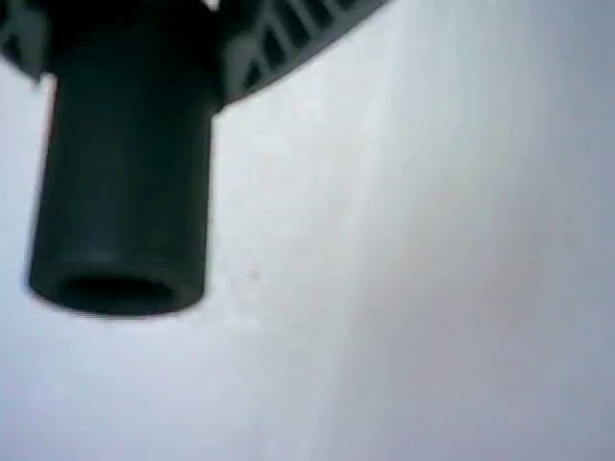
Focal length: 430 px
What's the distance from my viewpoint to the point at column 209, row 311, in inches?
It's 11.3 inches away.
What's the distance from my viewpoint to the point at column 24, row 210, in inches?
It's 11.2 inches away.
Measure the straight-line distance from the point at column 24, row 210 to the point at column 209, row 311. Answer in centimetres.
Just about 13.8 centimetres.
